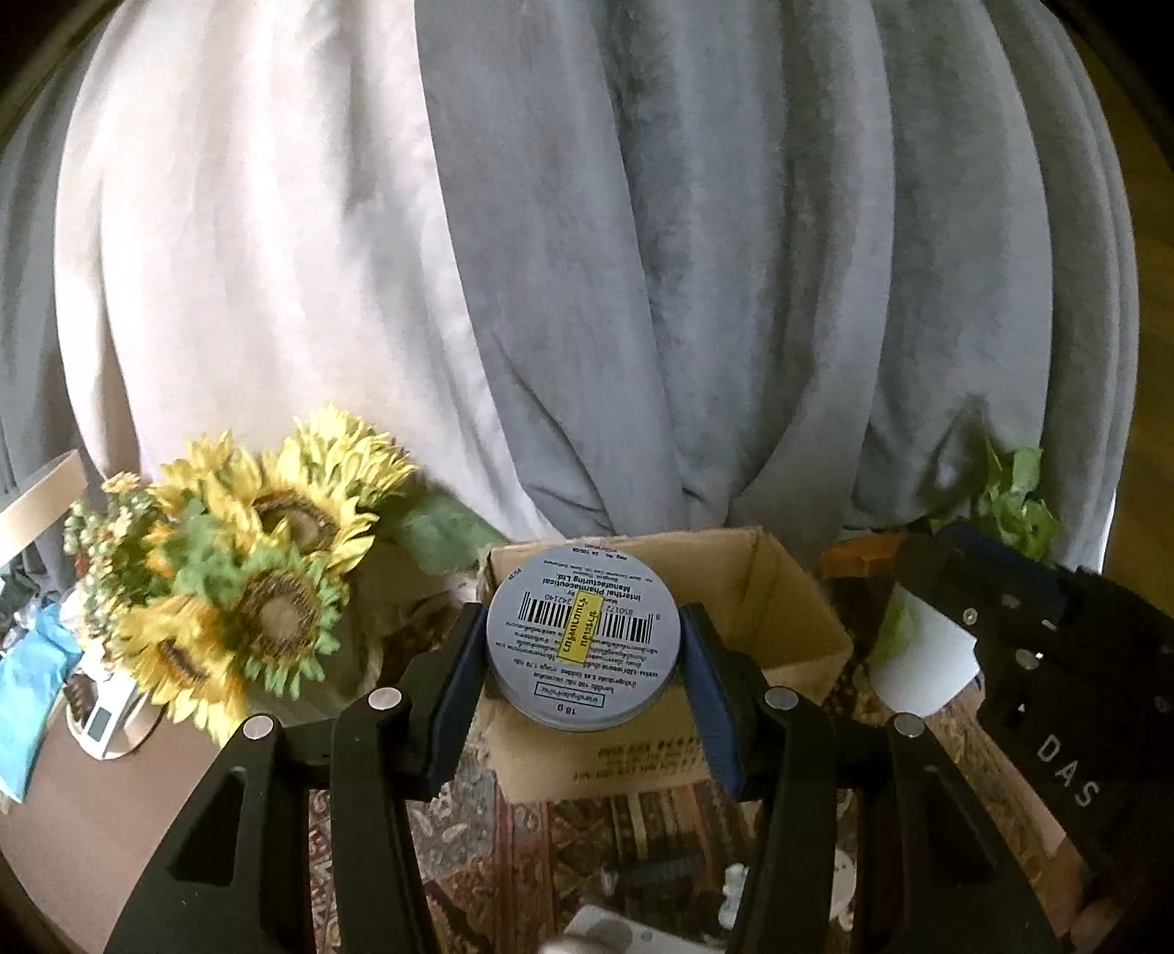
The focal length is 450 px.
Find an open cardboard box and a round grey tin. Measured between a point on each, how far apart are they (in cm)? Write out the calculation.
Open cardboard box: at (793, 610), depth ≈ 30.4 cm
Round grey tin: at (582, 635), depth ≈ 9.6 cm
Difference across the image ≈ 16.7 cm
Depth difference = 30.4 - 9.6 = 20.8 cm
Straight-line distance = √(difference across the image² + depth difference²) = √(16.7² + 20.8²) = 26.7 cm
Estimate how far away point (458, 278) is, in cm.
33.1
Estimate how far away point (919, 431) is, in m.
0.328
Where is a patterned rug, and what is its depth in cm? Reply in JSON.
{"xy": [646, 830], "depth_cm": 26.2}
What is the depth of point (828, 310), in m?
0.249
